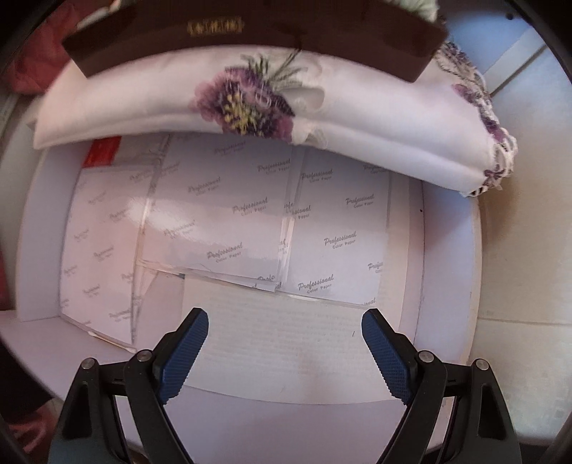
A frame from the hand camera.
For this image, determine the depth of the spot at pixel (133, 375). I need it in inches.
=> 2.1
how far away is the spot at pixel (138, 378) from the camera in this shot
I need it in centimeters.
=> 5.2
